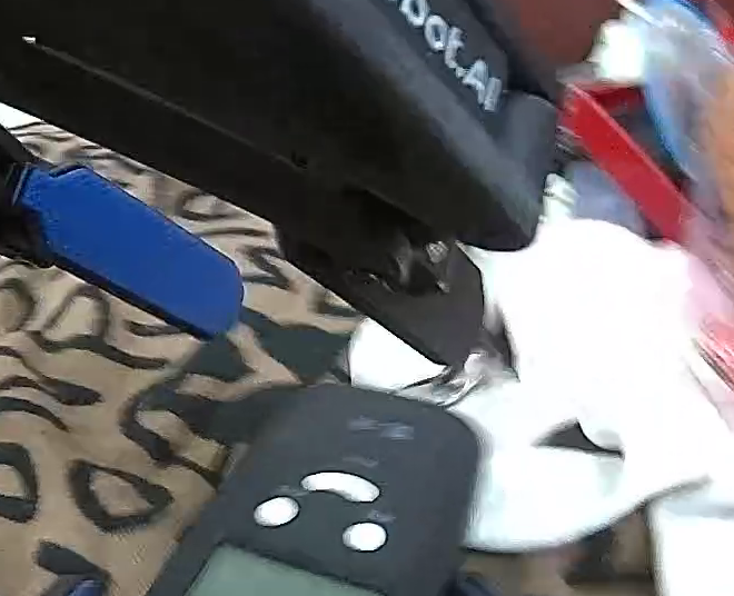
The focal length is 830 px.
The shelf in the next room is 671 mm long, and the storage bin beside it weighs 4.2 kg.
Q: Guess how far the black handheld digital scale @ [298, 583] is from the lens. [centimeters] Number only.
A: 11.6
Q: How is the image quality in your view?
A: Somewhat blurry, with overexposed white areas
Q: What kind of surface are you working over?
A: A brown cloth with black markings
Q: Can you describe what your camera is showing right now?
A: A black gripper body with a blue finger is above a black handheld device with pale buttons and a screen, with a white item and colourful clutter nearby.
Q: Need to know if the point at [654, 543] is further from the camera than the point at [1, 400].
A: No
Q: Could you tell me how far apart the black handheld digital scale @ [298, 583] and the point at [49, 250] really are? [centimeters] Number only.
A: 7.5
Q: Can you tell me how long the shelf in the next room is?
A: The shelf in the next room is 671 mm long.
